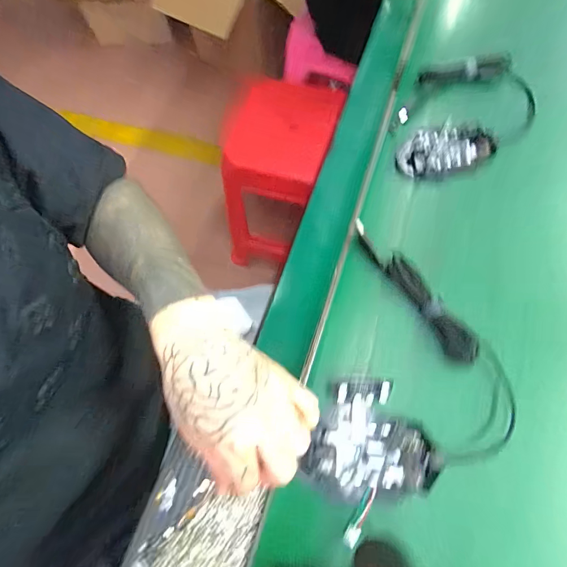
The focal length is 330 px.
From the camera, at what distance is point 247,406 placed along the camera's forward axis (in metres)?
0.209

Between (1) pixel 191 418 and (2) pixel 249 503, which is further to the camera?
(2) pixel 249 503

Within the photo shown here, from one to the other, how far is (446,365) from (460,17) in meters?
1.355

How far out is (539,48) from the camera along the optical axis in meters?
1.215

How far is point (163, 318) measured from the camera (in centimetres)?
23.8

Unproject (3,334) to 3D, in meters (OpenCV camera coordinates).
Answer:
(-0.157, 0.029, 0.185)

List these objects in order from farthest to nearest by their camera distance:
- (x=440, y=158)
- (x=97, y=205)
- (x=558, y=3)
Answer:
(x=558, y=3)
(x=440, y=158)
(x=97, y=205)

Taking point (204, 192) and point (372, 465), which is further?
point (204, 192)

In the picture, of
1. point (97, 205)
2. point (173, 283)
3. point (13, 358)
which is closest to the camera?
point (13, 358)

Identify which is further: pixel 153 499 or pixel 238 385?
pixel 153 499

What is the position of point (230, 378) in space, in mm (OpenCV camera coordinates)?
(-35, 63, 217)

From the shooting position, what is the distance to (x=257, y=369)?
0.230m

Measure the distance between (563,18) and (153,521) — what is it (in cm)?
179.2

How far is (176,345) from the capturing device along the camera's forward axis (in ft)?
0.741

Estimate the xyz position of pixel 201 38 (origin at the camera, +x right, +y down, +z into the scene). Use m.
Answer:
(-0.358, -1.078, 1.443)

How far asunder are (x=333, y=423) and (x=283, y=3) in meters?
1.456

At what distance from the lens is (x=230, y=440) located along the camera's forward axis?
198 millimetres

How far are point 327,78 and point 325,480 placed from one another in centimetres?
116.5

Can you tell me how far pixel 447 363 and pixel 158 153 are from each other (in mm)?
1361

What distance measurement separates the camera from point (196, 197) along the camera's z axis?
1427mm

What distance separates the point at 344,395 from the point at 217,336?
0.127 metres

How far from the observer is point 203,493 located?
26.4 cm

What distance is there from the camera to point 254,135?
6.179ft
